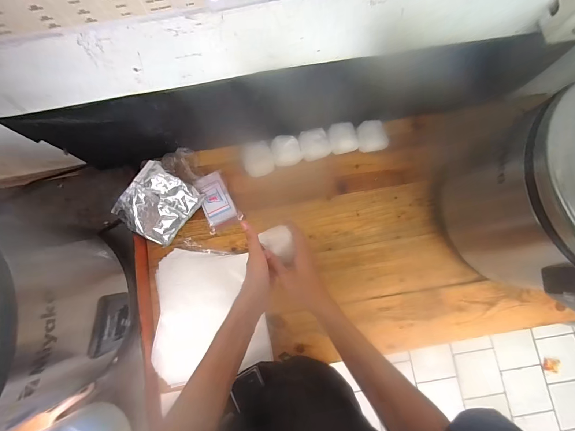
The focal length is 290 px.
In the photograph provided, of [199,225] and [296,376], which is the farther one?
[199,225]

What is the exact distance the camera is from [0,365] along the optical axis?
357 mm

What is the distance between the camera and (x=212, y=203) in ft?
2.393

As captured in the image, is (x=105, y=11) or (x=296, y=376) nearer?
(x=105, y=11)

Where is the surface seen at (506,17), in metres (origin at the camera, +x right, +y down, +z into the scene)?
(0.407, -0.370, 0.530)

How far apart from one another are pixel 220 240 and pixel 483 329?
0.671 m

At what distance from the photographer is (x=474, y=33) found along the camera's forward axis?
582mm

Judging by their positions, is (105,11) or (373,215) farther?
(373,215)

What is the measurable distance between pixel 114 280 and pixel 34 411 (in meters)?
0.270

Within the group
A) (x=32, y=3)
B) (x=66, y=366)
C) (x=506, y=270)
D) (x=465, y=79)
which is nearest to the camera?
(x=32, y=3)

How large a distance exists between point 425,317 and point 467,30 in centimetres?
63.4

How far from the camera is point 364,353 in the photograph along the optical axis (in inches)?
16.23

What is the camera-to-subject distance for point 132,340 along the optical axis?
2.097 feet

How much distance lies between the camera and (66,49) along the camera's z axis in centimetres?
40.7

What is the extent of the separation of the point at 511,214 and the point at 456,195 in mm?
146

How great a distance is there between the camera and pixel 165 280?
2.262ft

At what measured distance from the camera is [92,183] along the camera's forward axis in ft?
2.244

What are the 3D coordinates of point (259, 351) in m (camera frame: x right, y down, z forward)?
(-0.066, 0.319, 0.667)

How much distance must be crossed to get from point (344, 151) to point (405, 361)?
3.494 feet

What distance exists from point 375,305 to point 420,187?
320 millimetres

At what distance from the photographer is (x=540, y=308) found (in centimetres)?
66.9

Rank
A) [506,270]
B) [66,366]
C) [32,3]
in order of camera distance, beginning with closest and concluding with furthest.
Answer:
[32,3] → [66,366] → [506,270]

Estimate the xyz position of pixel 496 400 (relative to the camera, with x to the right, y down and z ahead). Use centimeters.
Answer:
(91.7, 81.4, 125.1)
